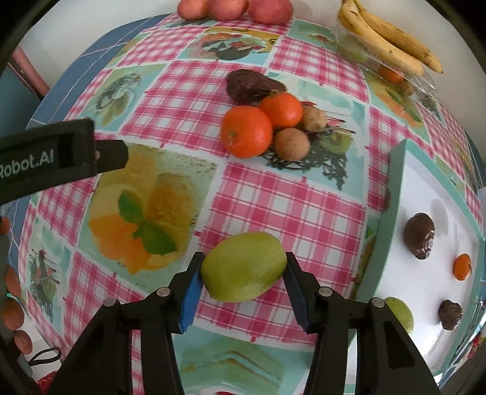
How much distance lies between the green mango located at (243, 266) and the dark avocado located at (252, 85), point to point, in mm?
140
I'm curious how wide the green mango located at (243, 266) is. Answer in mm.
49
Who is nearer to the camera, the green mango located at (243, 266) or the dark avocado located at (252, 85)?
green mango
